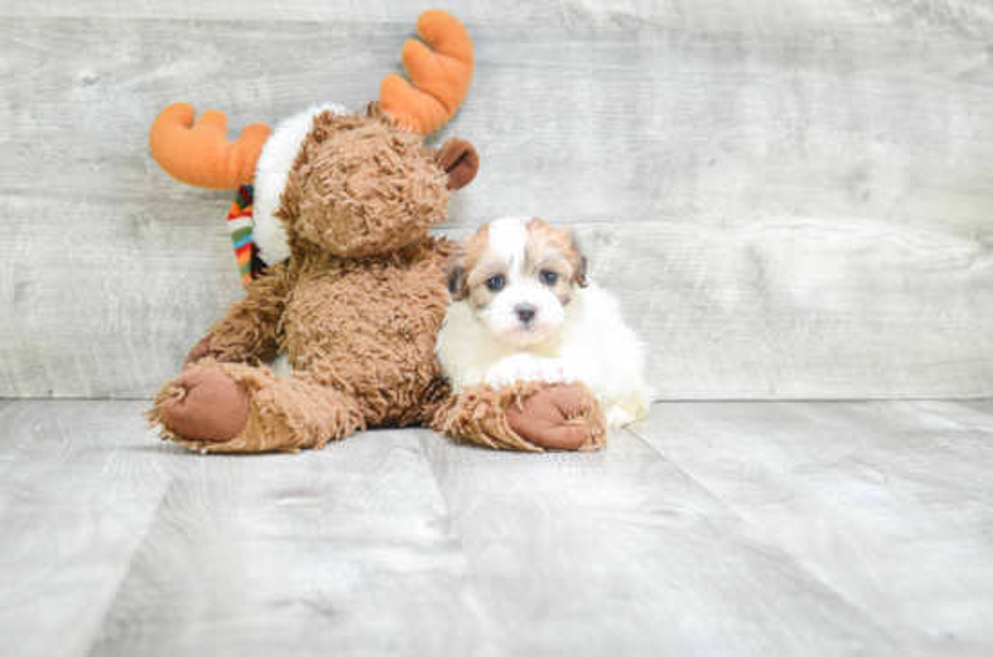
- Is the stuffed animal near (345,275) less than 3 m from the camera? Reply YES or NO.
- YES
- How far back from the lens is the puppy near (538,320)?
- 1.20 m
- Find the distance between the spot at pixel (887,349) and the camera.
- 1.55 m
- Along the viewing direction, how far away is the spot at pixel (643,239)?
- 1.49 m
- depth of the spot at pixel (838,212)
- 1.52 m
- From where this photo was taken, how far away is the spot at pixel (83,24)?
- 1.38 m
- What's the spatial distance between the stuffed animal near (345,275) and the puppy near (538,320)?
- 0.23 m
